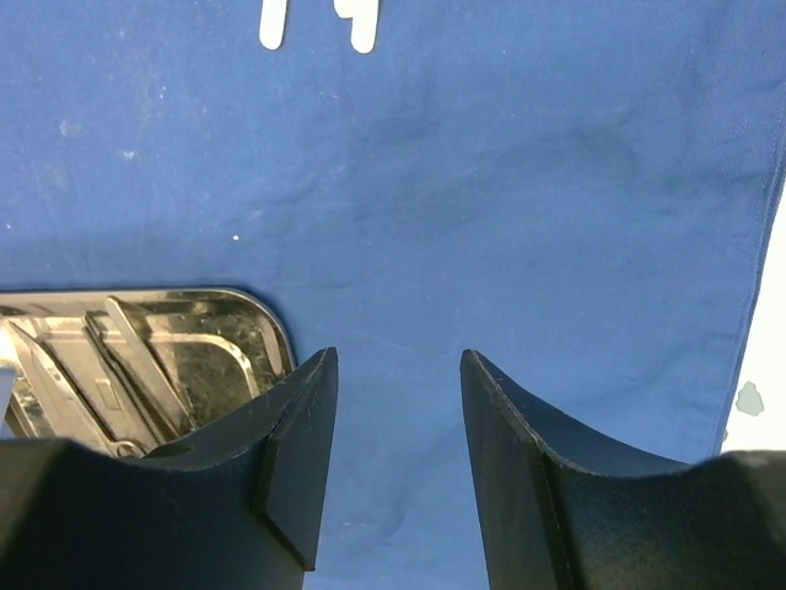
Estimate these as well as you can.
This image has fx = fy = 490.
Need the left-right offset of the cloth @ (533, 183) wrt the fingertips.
My estimate is 5.9 cm to the right.
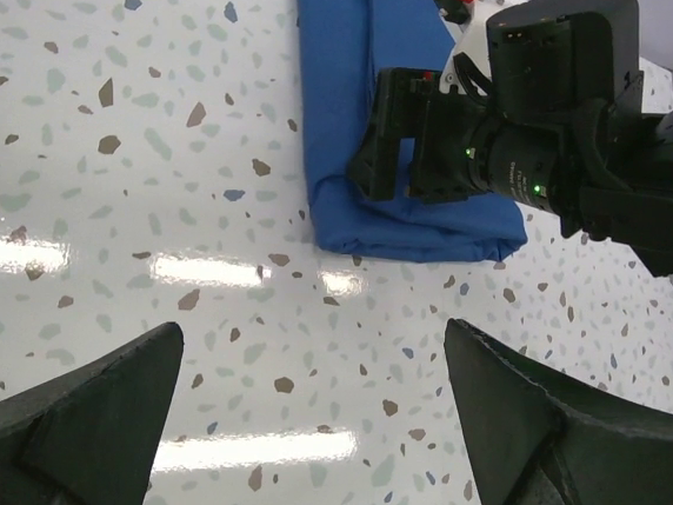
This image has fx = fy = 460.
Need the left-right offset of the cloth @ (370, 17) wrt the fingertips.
My estimate is 4.2 cm to the right.
